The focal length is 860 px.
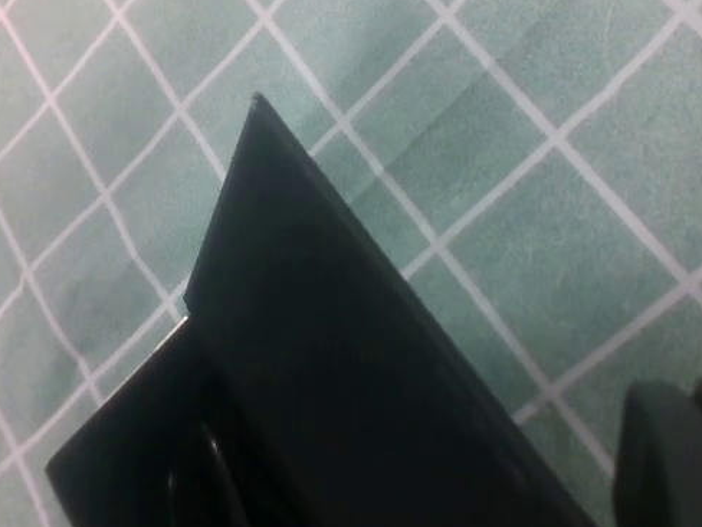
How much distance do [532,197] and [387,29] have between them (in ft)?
0.224

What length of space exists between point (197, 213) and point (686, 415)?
0.195 metres

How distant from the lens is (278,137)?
0.596ft

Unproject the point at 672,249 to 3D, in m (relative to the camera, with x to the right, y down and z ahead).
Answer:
(0.074, -0.003, 0.201)

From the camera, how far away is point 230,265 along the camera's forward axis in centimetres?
19.7

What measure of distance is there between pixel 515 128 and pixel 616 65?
28 millimetres

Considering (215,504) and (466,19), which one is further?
(466,19)

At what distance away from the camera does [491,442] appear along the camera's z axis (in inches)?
5.92

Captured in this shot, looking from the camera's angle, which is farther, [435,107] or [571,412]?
[435,107]

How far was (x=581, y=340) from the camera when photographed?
0.678 feet

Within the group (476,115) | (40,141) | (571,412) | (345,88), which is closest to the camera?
(571,412)

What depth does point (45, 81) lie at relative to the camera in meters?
0.315

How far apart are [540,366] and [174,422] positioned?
0.091 metres

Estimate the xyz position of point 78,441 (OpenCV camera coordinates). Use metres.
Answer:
(-0.072, 0.047, 0.229)

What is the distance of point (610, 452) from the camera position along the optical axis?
7.84 inches

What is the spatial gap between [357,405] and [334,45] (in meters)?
0.126

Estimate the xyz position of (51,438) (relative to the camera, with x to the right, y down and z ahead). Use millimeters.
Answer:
(-99, 58, 287)

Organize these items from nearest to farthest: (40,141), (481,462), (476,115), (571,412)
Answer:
(481,462), (571,412), (476,115), (40,141)

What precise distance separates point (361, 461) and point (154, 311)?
0.398ft

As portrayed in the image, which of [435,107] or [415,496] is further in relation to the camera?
[435,107]

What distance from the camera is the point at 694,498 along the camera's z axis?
0.079m

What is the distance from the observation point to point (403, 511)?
16.6cm

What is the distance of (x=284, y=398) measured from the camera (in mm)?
189
